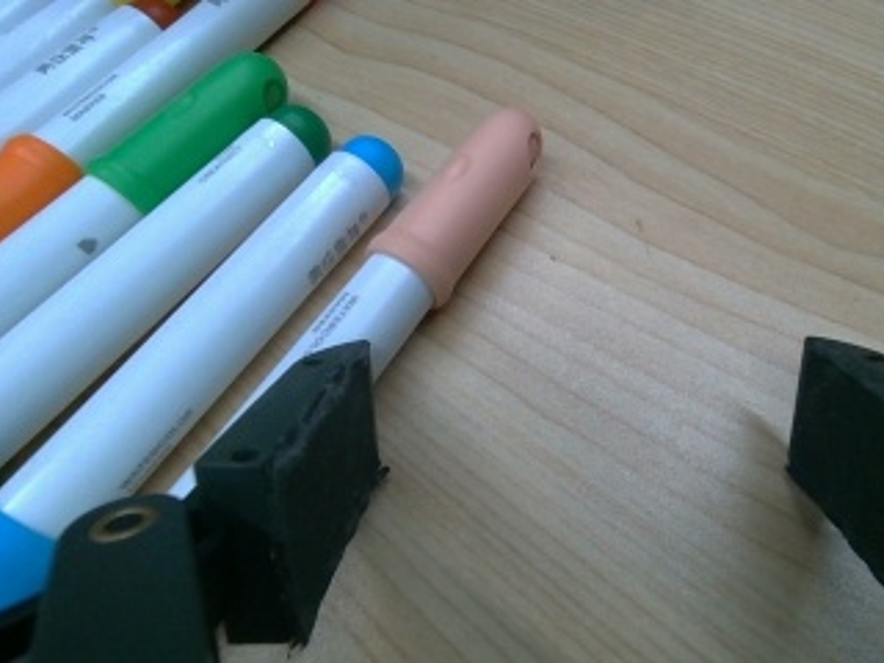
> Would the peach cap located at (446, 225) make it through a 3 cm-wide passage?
Yes.
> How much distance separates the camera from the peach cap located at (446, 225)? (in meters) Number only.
0.116
